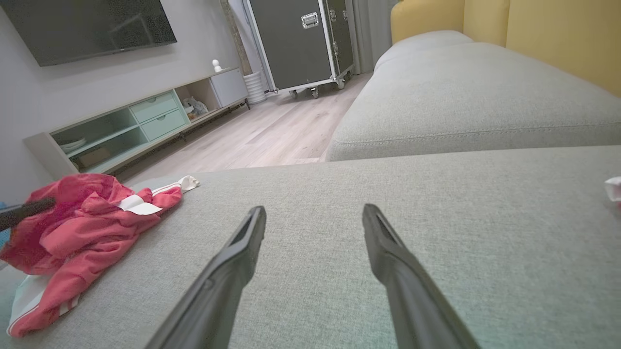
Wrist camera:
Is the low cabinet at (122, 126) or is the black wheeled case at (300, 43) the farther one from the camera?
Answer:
the black wheeled case
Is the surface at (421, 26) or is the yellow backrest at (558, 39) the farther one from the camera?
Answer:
the surface at (421, 26)
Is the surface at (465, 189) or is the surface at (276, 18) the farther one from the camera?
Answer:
the surface at (276, 18)
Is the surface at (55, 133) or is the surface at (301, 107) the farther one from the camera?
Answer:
the surface at (301, 107)
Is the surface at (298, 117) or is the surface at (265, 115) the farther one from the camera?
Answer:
the surface at (265, 115)
